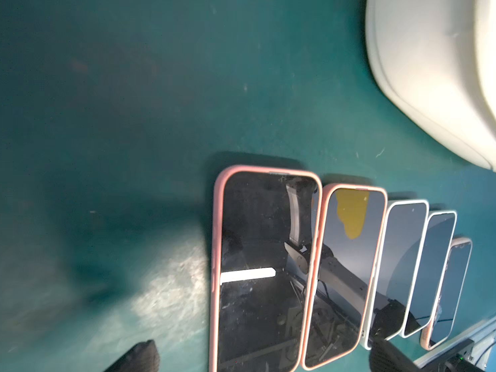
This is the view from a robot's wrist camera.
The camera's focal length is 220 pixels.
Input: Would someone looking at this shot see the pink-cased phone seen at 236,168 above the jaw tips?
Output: Yes.
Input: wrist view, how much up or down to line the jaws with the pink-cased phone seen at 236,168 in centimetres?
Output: 5.4 up
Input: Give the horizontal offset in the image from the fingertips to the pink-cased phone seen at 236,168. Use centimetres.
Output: 1.6 to the left
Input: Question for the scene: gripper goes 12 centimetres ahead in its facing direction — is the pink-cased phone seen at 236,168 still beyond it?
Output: No.
